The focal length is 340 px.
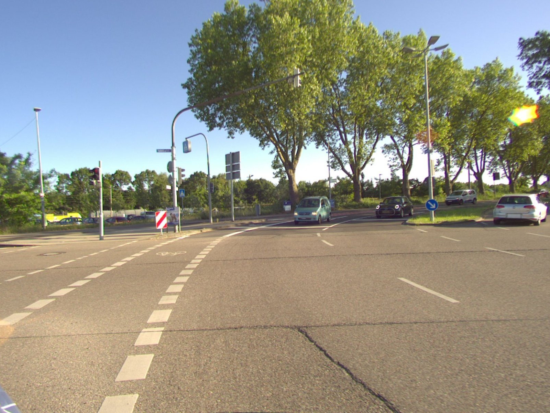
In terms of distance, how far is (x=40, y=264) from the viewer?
861 centimetres

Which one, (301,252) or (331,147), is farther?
(331,147)

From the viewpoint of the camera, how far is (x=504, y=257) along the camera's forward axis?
8190 mm

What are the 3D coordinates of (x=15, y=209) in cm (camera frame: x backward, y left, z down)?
(-2464, 1954, 20)

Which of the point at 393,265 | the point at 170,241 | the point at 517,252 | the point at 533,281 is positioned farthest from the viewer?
the point at 170,241

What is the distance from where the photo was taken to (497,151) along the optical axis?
61.6m

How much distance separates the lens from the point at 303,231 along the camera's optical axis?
1654 cm

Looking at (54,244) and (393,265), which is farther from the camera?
(54,244)

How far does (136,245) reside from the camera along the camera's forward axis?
498 inches

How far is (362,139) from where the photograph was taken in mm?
40831

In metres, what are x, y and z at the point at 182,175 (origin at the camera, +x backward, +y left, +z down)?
(-17.29, 4.76, -1.57)

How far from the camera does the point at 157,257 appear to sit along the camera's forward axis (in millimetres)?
9389

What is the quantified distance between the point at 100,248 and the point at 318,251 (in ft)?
25.8

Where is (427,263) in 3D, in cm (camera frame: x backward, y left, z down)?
(-777, -333, 121)

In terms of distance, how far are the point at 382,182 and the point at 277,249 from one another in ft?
166

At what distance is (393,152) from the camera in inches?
1894

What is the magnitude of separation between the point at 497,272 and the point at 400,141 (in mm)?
43716

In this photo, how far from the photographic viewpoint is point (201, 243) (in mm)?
12442

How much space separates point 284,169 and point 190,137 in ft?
51.0

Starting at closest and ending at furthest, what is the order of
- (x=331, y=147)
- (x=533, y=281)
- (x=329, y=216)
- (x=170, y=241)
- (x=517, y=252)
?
(x=533, y=281), (x=517, y=252), (x=170, y=241), (x=329, y=216), (x=331, y=147)

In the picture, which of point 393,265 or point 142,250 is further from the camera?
point 142,250

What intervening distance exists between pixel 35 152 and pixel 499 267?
32.0 m

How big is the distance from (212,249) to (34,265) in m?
4.83
